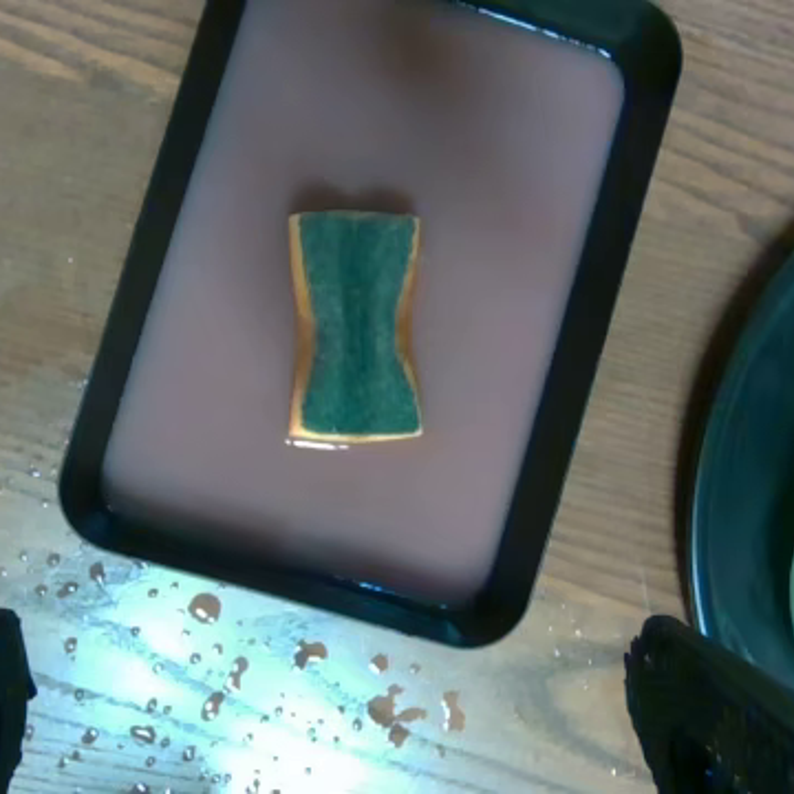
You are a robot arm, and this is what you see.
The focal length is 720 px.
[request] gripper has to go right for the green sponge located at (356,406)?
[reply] yes
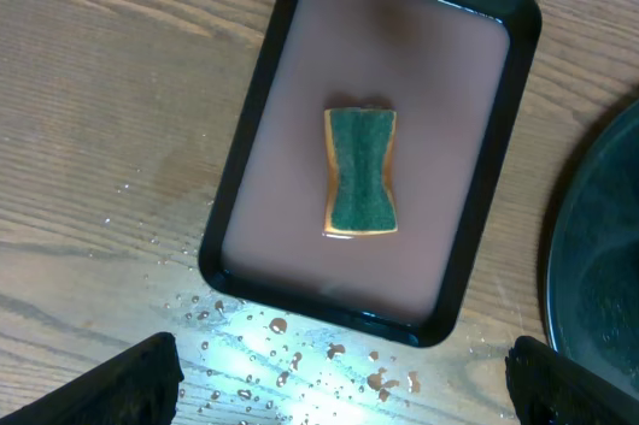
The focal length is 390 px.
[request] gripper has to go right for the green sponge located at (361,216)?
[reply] yes
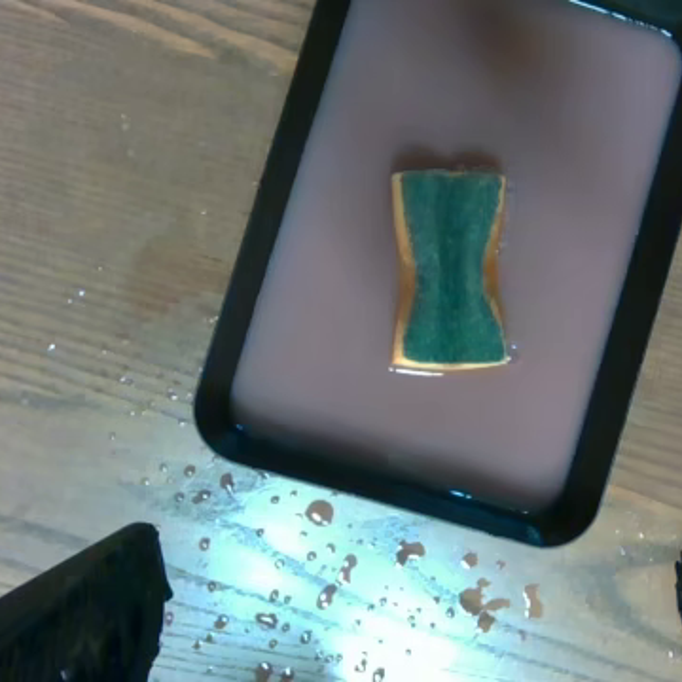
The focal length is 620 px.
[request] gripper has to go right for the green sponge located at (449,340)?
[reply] yes
